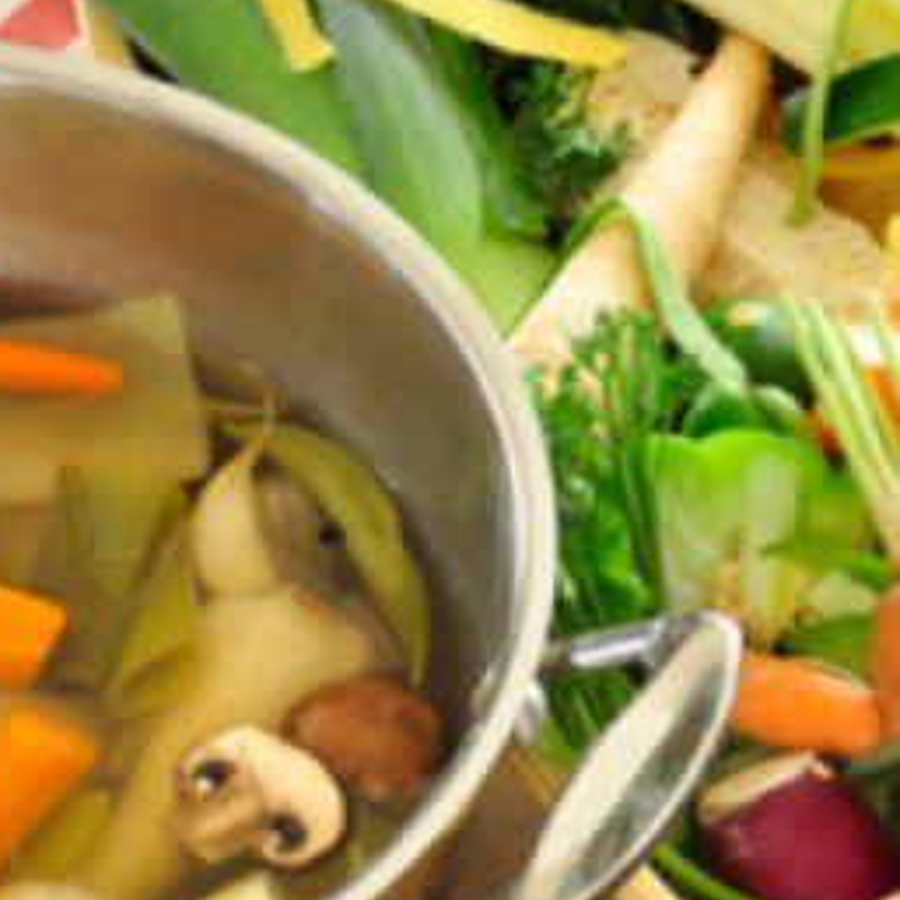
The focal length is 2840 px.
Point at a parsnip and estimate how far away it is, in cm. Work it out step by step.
Position in the image: (667, 201)
Opposite edges: (541, 365), (768, 61)
Size in the image = √((768 − 541)² + (365 − 61)²) = 379 px
Real size ≈ 10.9 cm
Depth = focal length × real size / size in the image = 2840 × 10.9 / 379 = 81.7 cm
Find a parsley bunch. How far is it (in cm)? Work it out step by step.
Position in the image: (607, 492)
Opposite edges: (579, 747), (625, 309)
Size in the image = √((625 − 579)² + (747 − 309)²) = 440 px
Real size ≈ 11.4 cm
Depth = focal length × real size / size in the image = 2840 × 11.4 / 440 = 73.6 cm
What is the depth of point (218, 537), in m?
0.757
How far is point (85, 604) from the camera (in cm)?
74.8
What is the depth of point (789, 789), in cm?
70.0
